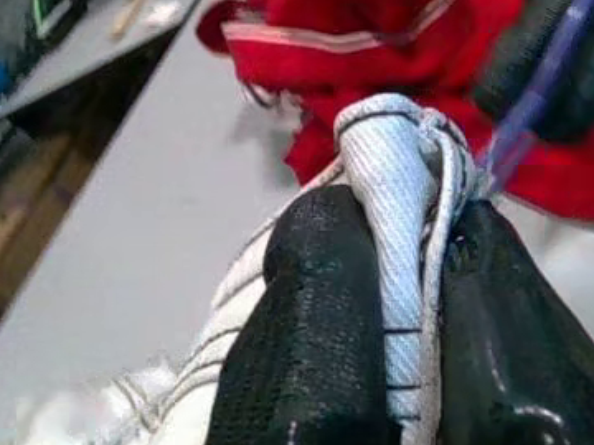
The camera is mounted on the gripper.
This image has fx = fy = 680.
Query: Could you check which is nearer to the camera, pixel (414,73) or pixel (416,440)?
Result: Pixel (416,440).
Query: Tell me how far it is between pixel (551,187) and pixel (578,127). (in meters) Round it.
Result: 0.23 m.
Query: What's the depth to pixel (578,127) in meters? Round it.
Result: 0.15 m.
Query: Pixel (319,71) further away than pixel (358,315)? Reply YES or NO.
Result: YES.
